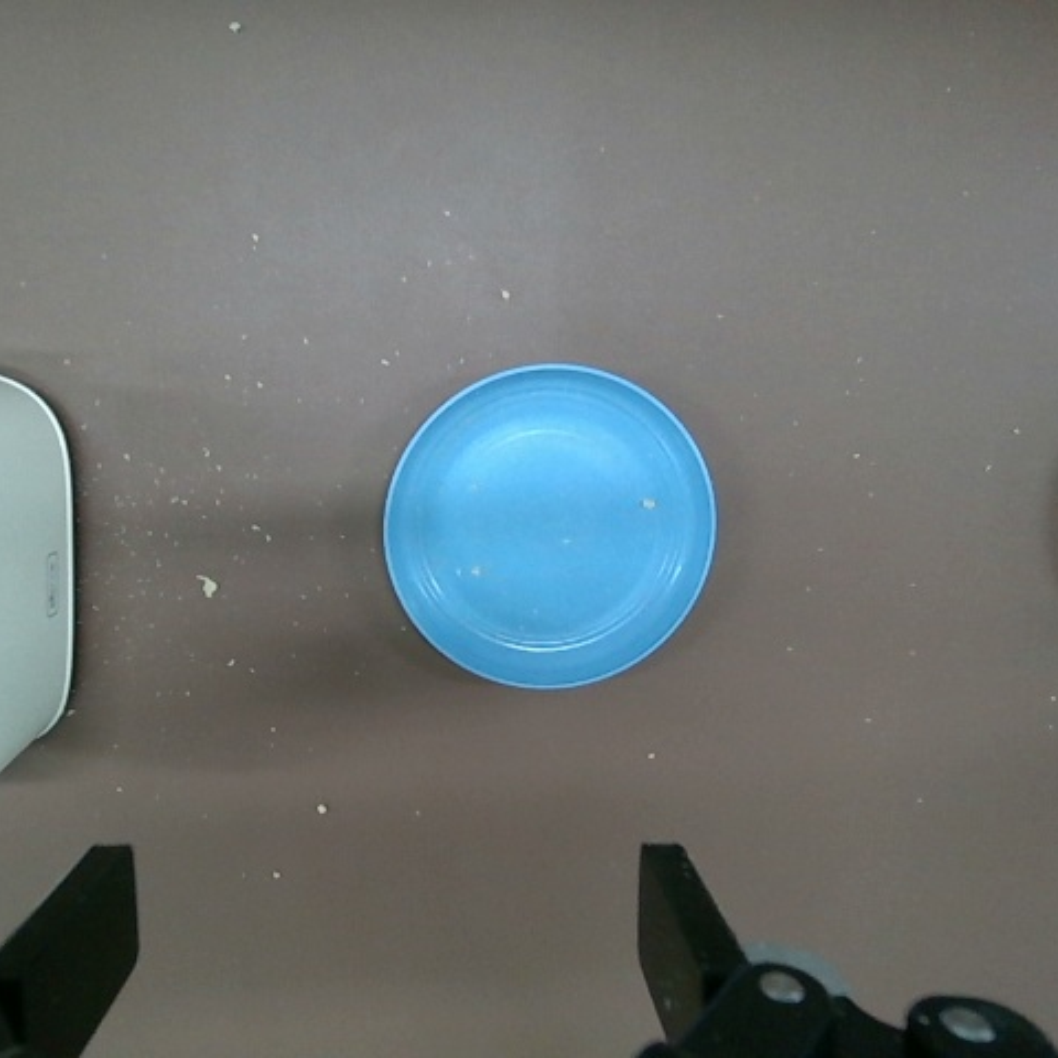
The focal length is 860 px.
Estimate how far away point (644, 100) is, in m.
0.483
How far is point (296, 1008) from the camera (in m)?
0.599
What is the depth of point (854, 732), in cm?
56.9
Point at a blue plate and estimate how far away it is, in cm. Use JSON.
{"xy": [552, 501], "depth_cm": 52.4}
